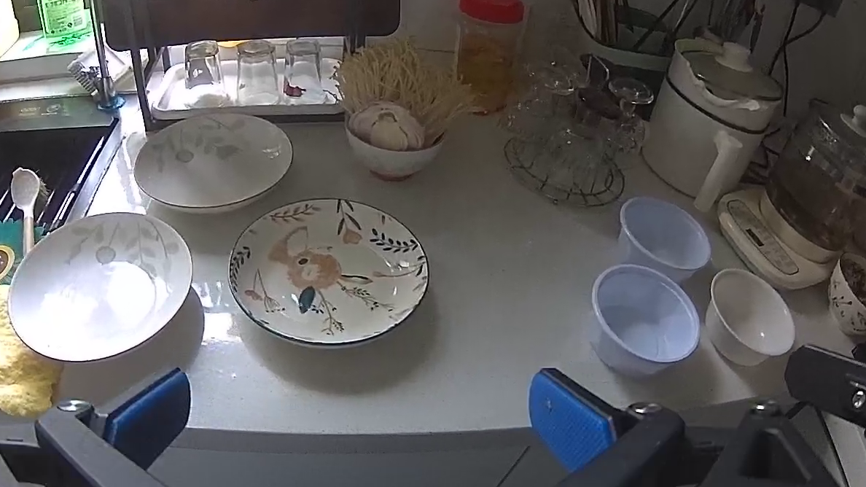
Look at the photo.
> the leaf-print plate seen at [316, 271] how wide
I'd estimate 183 millimeters.
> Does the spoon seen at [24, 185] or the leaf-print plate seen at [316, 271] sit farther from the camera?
The spoon sits farther back.
